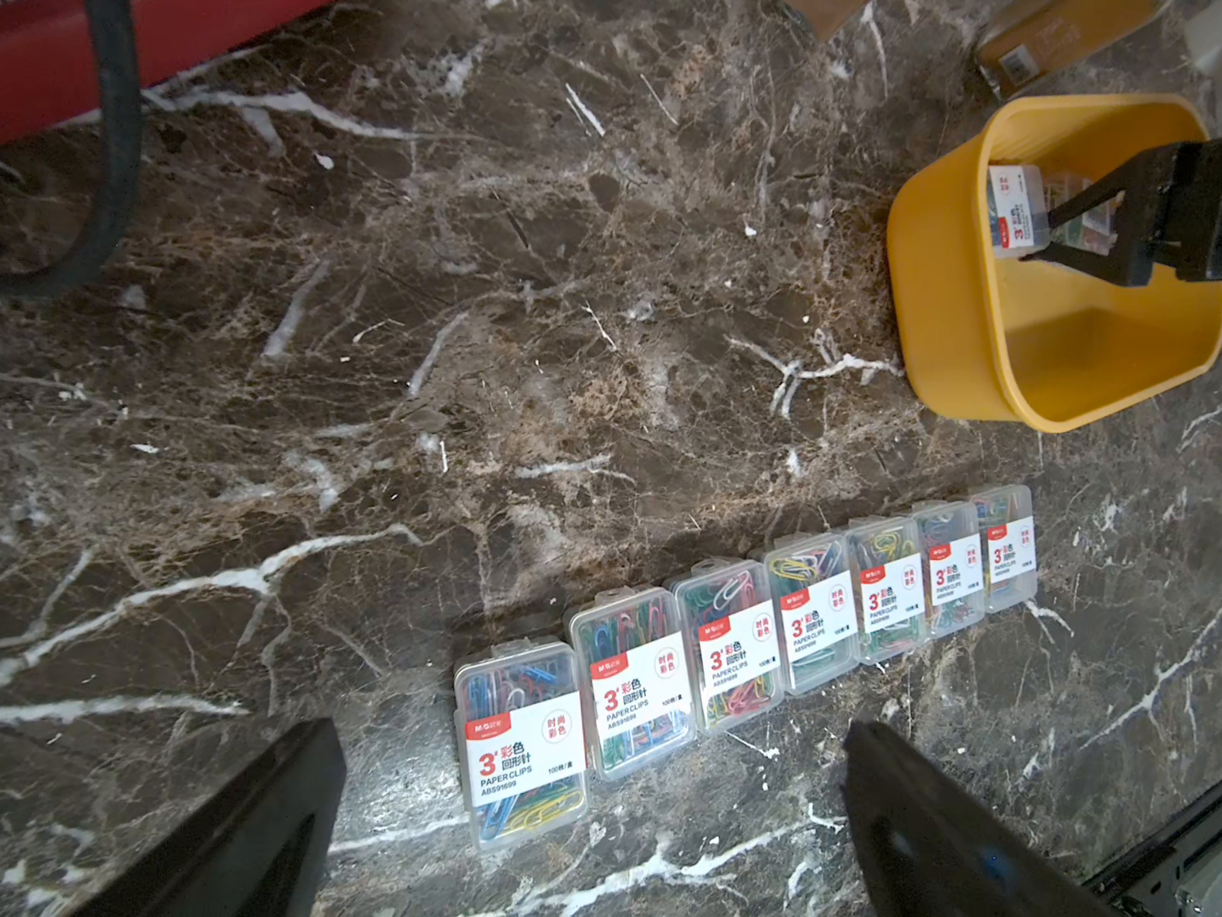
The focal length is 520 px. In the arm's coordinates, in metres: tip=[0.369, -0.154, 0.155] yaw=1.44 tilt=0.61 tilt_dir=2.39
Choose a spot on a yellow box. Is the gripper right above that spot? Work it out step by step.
Yellow box: at (1028, 341)
Spot straight below the gripper: (466, 580)
Gap right in the picture ≈ 0.387 m
Gap up in the picture ≈ 0.125 m
Picture right, in the arm's axes = (cos(yaw), sin(yaw)) = (cos(1.44), sin(1.44)) = (0.130, 0.991)
Picture up, in the arm's axes = (-sin(yaw), cos(yaw)) = (-0.991, 0.130)
Move = gap right · picture right + gap up · picture up = 0.387 · (0.130, 0.991) + 0.125 · (-0.991, 0.130) = (-0.074, 0.400) m
New position = tip + move = (0.369, -0.154) + (-0.074, 0.400) = (0.295, 0.246) m
Distance to move = √((-0.074)² + 0.400²) = 0.407 m
Lined up (within 0.02 m)? 0.407 ≥ 0.02, so no
